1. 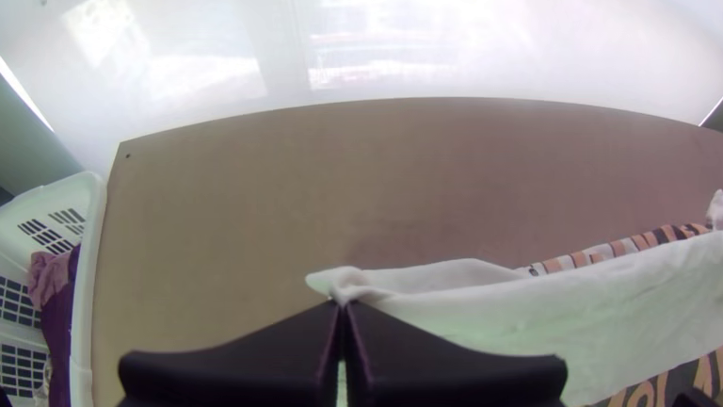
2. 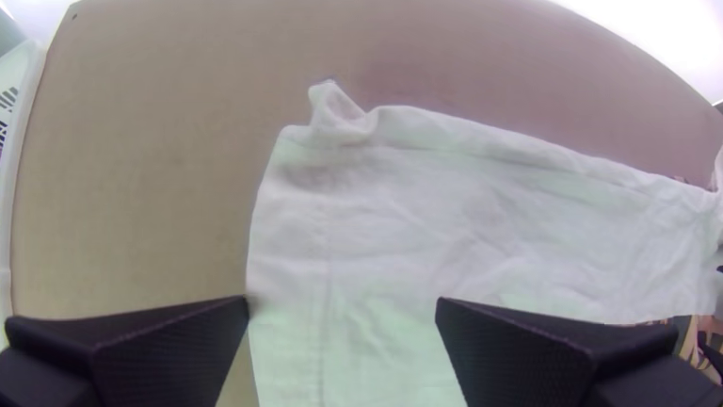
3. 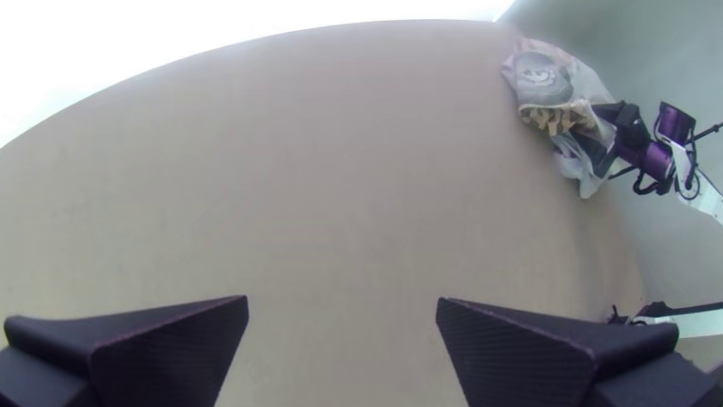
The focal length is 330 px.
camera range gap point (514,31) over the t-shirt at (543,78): 5.1 inches
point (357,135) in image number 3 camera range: 15.1 inches
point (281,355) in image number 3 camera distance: 11.1 inches
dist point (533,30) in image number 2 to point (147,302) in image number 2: 14.0 inches
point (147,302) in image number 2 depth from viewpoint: 6.0 inches
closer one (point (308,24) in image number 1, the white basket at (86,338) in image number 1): the white basket at (86,338) in image number 1
